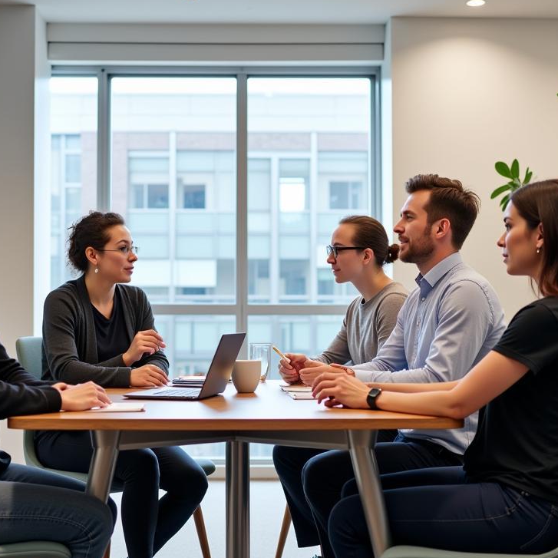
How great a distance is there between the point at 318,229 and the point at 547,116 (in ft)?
5.08

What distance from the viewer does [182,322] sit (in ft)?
18.7

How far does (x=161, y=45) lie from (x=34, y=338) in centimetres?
299

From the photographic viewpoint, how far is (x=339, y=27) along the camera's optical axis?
5.61 metres

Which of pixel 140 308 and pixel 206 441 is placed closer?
pixel 206 441

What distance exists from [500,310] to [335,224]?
11.8ft

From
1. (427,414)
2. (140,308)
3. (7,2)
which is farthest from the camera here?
(7,2)

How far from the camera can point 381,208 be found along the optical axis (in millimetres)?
5757

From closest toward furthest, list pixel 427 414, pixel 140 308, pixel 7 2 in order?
pixel 427 414 → pixel 140 308 → pixel 7 2

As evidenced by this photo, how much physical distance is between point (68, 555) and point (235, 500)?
2.03ft

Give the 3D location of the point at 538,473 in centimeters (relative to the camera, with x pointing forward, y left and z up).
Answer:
(180, -52, -39)

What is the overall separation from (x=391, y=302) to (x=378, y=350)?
0.66 feet

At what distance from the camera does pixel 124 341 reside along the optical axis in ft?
10.1

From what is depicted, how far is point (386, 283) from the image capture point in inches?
124

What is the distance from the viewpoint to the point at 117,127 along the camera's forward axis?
5847 millimetres

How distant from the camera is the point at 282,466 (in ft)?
9.77

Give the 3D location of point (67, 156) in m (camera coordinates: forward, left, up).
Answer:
(5.76, 1.35, 0.78)

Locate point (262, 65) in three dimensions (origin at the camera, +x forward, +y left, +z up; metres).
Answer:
(5.81, 0.11, 1.35)

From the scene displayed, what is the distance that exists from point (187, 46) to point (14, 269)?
5.70ft

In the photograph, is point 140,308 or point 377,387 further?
point 140,308

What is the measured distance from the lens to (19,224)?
5142mm

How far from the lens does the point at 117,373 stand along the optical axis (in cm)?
270

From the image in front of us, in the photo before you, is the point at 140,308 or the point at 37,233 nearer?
the point at 140,308
